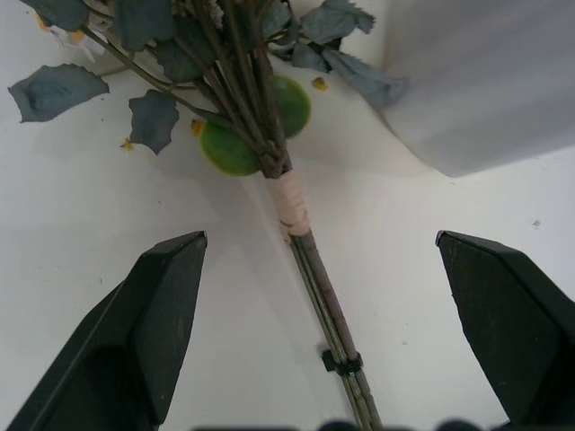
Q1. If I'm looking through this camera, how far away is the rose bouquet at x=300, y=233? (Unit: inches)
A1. 5.9 in

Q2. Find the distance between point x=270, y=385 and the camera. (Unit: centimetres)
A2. 16.4 cm

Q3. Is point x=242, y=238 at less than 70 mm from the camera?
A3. nope

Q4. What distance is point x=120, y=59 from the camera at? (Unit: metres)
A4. 0.137 m

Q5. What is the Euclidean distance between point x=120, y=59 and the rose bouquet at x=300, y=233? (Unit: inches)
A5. 3.9 in

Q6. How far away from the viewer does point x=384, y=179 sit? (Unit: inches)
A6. 6.7 in

